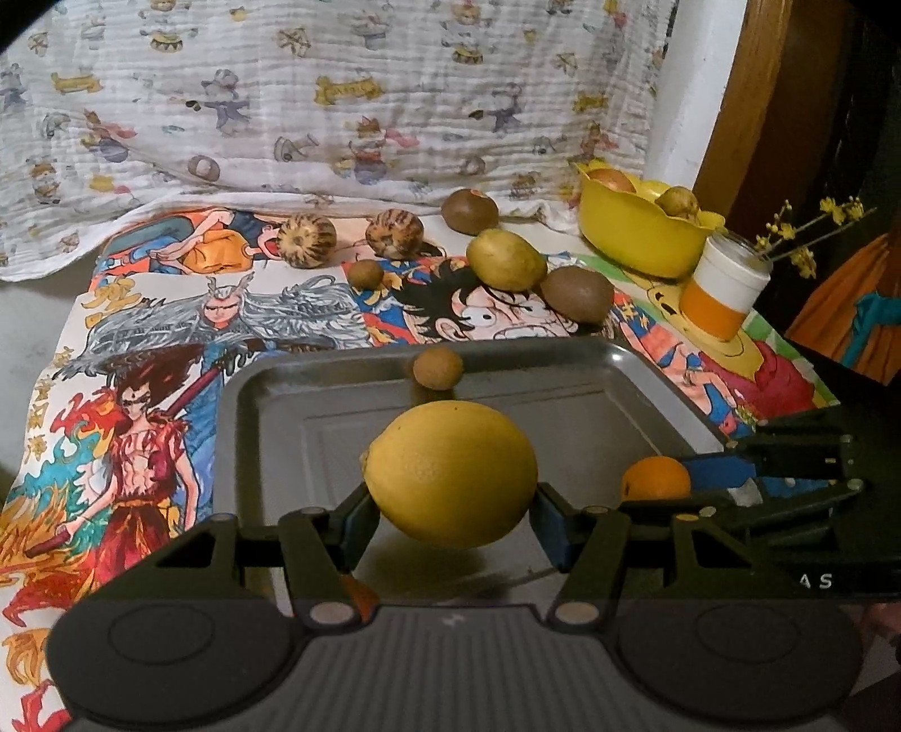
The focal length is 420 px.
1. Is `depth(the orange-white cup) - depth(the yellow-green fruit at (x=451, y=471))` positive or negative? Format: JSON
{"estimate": "positive"}
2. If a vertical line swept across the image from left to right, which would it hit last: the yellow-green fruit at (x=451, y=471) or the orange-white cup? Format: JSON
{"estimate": "the orange-white cup"}
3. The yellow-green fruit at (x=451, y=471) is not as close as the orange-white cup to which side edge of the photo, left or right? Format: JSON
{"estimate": "right"}
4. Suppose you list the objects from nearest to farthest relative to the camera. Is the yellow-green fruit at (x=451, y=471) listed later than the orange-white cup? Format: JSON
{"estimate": "no"}
